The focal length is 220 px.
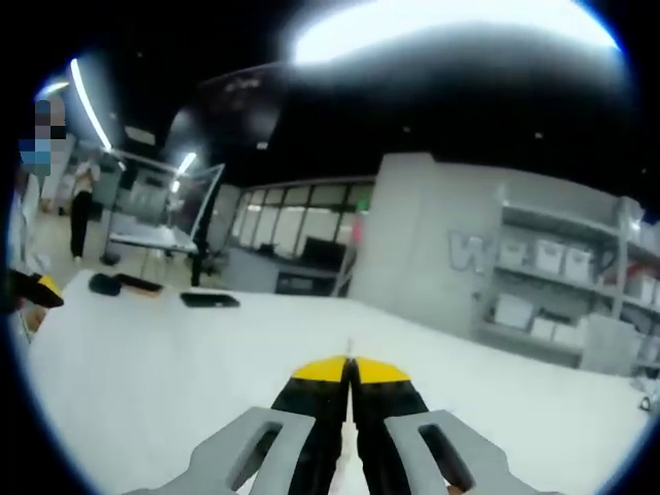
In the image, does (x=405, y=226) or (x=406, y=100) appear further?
(x=405, y=226)

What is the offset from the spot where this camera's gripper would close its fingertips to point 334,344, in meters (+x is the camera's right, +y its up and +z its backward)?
(-0.034, -0.163, -0.377)

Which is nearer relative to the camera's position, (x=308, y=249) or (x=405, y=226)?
(x=405, y=226)

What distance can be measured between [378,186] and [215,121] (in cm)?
315.9

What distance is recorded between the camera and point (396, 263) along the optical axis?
3.144 meters

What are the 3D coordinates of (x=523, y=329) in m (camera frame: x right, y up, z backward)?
(2.013, -0.827, -1.723)

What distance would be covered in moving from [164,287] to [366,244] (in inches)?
119.44

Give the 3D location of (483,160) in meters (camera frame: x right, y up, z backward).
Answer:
(2.141, 1.469, -2.620)

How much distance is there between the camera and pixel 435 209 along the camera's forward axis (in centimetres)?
299.9

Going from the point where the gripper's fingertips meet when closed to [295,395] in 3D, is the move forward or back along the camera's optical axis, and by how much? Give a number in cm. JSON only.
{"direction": "back", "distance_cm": 6.1}

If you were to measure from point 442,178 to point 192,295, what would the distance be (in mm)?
3440

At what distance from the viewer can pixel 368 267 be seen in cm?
330.0

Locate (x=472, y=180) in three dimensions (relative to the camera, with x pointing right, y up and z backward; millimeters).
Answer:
(1952, 1133, -2748)

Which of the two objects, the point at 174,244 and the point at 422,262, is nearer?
the point at 174,244

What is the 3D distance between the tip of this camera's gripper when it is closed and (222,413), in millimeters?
204

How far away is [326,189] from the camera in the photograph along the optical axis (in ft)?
14.491

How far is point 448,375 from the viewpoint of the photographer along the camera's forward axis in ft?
1.378

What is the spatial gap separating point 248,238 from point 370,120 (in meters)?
4.057

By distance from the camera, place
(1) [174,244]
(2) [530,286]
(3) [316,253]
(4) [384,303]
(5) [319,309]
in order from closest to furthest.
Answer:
(1) [174,244]
(5) [319,309]
(2) [530,286]
(4) [384,303]
(3) [316,253]

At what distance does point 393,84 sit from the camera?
191.5cm

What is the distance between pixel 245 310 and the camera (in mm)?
551

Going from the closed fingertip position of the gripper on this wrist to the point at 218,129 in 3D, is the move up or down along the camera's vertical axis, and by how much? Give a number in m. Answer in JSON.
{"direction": "up", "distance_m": 0.447}

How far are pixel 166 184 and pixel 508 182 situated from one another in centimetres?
628.1

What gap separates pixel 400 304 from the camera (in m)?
3.002

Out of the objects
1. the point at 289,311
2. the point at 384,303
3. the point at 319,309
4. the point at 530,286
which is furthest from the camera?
the point at 384,303

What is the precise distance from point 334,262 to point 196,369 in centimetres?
336.5

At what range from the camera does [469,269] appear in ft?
8.673
